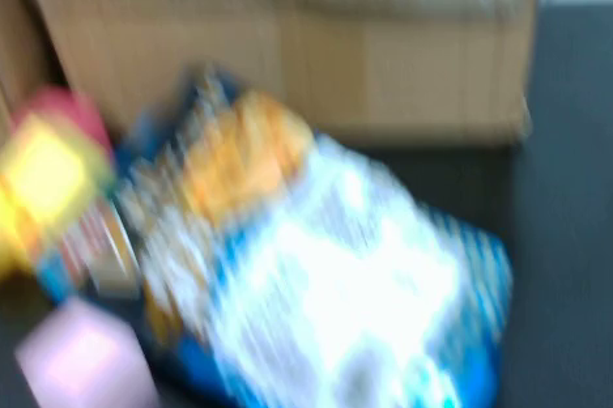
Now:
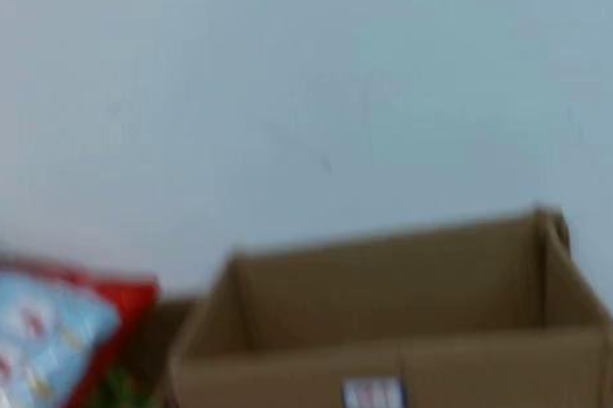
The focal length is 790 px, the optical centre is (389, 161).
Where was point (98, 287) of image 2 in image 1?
out of view
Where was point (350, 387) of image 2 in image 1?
out of view
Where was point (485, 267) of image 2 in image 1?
out of view
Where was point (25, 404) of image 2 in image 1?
out of view
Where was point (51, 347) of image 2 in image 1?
out of view
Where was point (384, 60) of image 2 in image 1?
out of view
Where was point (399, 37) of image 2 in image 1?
out of view
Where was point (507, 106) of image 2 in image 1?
out of view
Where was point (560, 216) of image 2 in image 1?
out of view
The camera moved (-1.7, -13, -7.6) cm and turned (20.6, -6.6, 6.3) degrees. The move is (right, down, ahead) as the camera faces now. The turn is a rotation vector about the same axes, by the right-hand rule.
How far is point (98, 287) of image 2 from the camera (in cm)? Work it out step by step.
In image 1: out of view, so can't triangulate
Depth by eye ≈ 65.4 cm
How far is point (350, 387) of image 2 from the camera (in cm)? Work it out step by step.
In image 1: out of view, so can't triangulate
Depth by eye ≈ 51.6 cm
